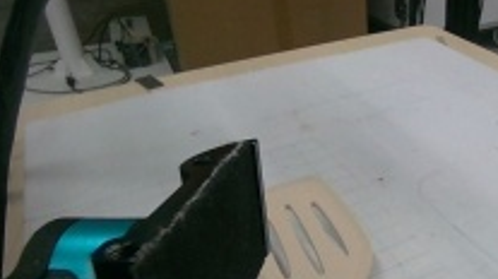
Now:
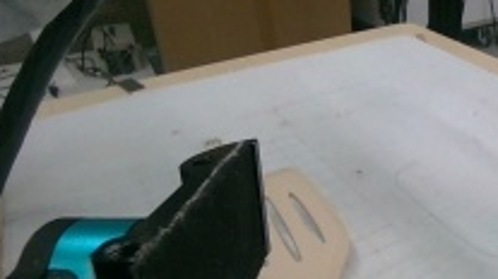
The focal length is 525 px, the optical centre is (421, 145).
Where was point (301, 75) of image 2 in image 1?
[321, 77]
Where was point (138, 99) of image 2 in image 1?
[157, 98]
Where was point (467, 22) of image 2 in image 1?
[484, 23]
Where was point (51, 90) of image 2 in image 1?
[68, 81]
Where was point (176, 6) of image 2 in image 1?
[194, 0]
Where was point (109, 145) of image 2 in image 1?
[128, 144]
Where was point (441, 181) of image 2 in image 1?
[464, 192]
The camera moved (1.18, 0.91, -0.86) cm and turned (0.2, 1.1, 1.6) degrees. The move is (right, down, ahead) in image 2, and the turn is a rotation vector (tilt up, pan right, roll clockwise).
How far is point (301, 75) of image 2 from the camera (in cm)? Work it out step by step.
Match in image 1: (321, 77)
Lens distortion: small
With the camera's turn undone = (321, 77) rotated by (-0.2, -1.1, -1.6) degrees = (309, 82)
Parallax in x = 309 − 301 = 8 px, too small to triangulate
Depth ≈ 65.3 cm
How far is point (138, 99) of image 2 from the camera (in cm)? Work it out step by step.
Match in image 1: (157, 98)
Lens distortion: small
With the camera's turn undone = (157, 98) rotated by (-0.2, -1.1, -1.6) degrees = (143, 107)
Parallax in y = 107 − 99 = 8 px, too small to triangulate
Depth ≈ 59.9 cm
